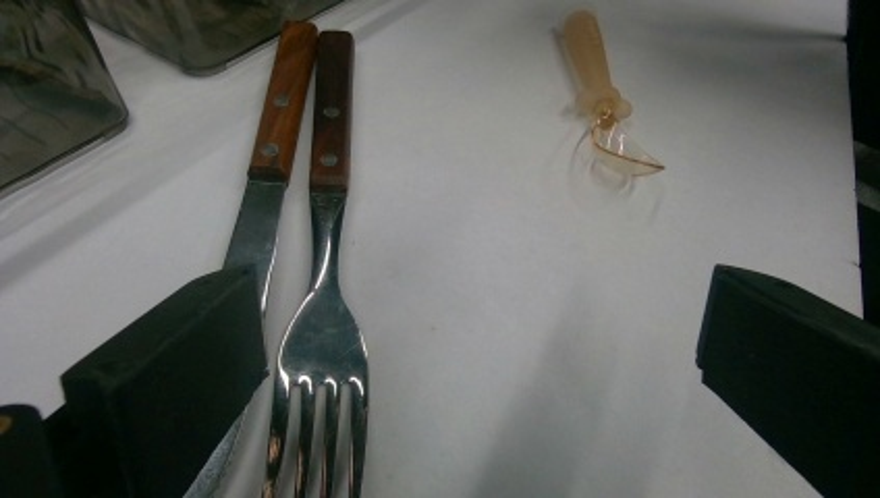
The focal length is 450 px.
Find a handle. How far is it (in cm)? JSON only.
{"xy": [270, 169], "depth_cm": 15.3}
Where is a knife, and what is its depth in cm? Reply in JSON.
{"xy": [254, 233], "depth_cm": 14.1}
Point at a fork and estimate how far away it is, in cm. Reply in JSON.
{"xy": [322, 351], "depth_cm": 12.4}
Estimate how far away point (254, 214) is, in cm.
14.5
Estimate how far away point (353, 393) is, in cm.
11.9
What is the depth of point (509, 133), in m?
0.196
